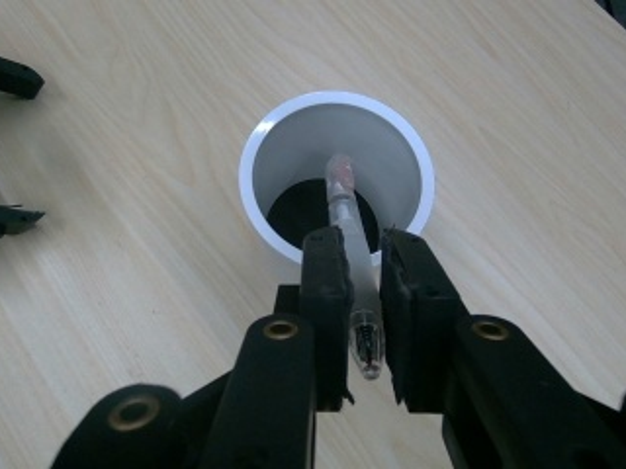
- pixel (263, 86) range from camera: 31 cm.
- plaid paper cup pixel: Plaid paper cup not visible.
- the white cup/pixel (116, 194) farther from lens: Pixel (116, 194).
